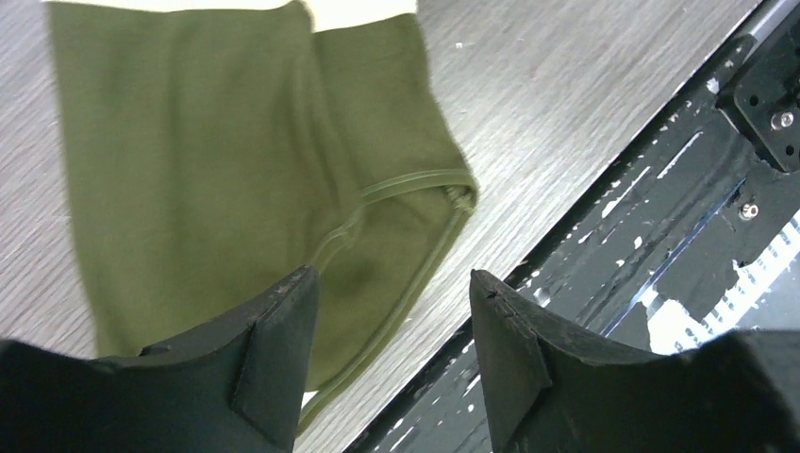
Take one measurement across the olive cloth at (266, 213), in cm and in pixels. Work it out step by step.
Actual span ≈ 18.1 cm
Edges: (72, 213), (469, 213)
Span in pixels = 469 − 72 = 397 px
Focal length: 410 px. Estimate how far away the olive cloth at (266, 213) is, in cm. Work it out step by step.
Depth = focal length × actual span ÷ span in pixels = 410 × 18.1 ÷ 397 = 18.7 cm
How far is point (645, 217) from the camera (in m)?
0.239
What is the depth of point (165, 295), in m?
0.183
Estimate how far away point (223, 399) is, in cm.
6.8
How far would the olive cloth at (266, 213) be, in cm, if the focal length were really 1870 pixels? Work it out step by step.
Depth = focal length × actual span ÷ span in pixels = 1870 × 18.1 ÷ 397 = 85.3 cm
